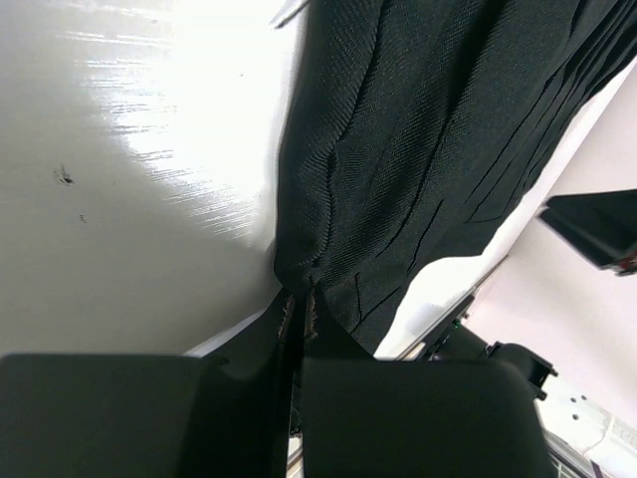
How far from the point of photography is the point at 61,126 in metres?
0.061

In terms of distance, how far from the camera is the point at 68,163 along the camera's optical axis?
6.5cm

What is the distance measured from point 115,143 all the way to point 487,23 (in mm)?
131

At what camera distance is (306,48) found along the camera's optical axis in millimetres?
88

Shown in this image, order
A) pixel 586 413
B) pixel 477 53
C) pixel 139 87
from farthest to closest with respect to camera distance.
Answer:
1. pixel 586 413
2. pixel 477 53
3. pixel 139 87

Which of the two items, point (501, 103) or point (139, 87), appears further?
point (501, 103)

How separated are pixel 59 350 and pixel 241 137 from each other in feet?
0.203

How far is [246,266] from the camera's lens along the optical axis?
0.393 feet

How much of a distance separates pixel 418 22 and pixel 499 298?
82.2 centimetres

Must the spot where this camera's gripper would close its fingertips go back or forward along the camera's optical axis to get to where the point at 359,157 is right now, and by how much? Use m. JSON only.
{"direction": "back", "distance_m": 0.025}

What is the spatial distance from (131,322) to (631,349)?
0.868 metres

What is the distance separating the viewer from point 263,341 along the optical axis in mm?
88

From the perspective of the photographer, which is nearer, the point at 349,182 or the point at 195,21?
the point at 195,21

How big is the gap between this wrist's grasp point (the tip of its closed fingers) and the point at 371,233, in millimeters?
36

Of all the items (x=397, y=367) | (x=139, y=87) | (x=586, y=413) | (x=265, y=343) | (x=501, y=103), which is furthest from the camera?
(x=586, y=413)

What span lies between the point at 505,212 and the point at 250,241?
0.317 meters

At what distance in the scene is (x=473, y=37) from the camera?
0.135 meters

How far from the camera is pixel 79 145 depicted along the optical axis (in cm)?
6.4

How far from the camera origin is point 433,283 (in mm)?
365

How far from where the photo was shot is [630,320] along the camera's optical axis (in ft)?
2.240

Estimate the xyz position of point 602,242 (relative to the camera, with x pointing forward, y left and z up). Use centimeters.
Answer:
(34.4, -25.3, 0.0)

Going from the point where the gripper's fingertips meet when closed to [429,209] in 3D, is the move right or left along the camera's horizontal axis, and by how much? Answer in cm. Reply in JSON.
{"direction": "right", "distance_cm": 6.0}

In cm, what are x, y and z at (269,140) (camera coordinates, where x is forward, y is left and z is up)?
(9.7, 1.2, 2.5)

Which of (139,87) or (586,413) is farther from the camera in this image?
(586,413)

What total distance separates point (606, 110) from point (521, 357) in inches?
16.75

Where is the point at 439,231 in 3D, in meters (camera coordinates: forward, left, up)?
(0.235, -0.073, 0.007)

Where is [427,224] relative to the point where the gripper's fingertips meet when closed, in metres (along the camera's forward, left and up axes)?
(0.055, -0.063, 0.026)
